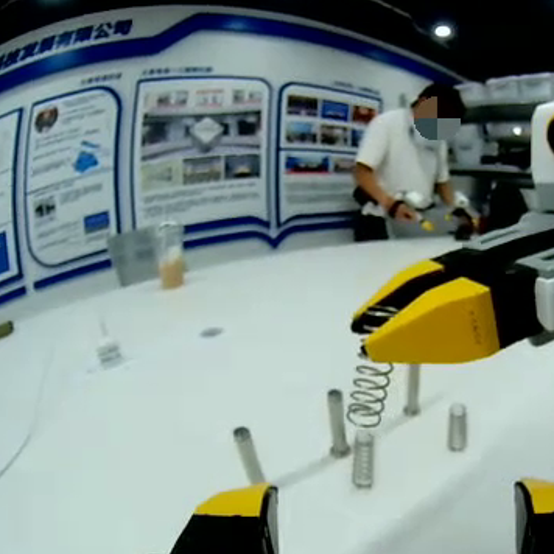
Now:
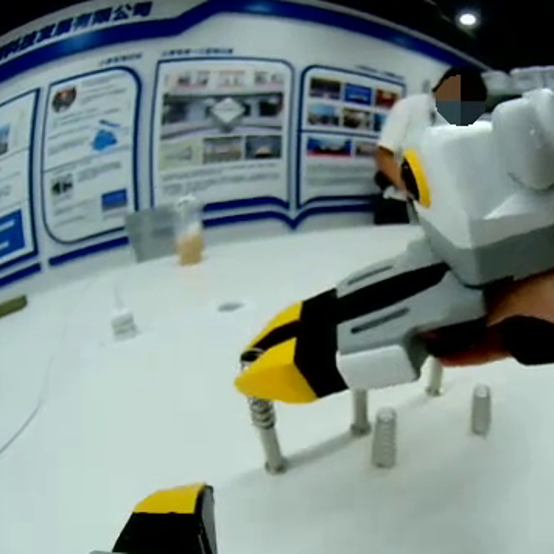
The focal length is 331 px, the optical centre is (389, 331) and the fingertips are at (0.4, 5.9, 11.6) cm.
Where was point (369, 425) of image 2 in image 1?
[349, 447]
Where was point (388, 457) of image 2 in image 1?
[368, 477]
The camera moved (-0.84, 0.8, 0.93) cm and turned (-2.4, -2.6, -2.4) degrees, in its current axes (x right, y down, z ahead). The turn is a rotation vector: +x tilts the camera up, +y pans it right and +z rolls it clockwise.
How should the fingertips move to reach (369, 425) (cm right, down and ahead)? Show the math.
Match in image 1: (349, 447)
Lens distortion: small
Corrected for the turn = (349, 447) rotated by (2.4, 2.6, 2.4) degrees = (360, 430)
Parallax in x = 360 - 369 = -9 px, too small to triangulate
Depth by eye ≈ 25.3 cm
Right of the camera ≈ -1.6 cm
Down from the camera ≈ 7.4 cm
From the fingertips = (right, down, depth) - fingertips = (-1.6, 7.4, 25.3) - (0.4, 5.9, 11.6) = (-2.0, 1.5, 13.7) cm
Is that point where the fingertips would close? no
